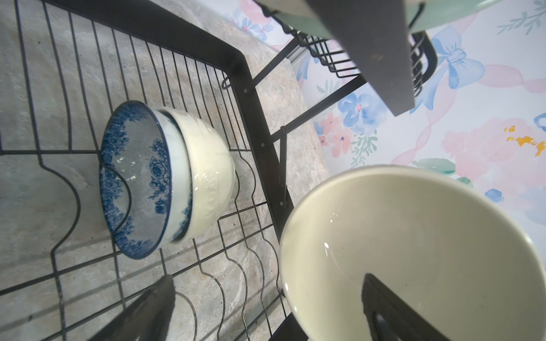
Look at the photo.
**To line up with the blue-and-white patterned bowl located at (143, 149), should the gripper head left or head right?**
left

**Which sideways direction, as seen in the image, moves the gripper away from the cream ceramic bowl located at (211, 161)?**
right

